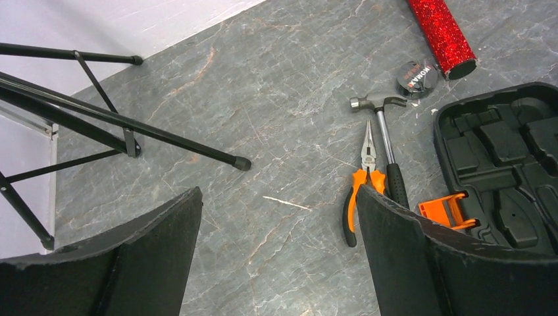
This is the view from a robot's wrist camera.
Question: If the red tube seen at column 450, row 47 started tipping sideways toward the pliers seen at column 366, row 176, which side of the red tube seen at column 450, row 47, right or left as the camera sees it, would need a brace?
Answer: left

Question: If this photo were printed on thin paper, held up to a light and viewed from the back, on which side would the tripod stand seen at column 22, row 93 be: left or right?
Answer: right

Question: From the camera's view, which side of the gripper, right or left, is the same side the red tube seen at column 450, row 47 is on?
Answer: right

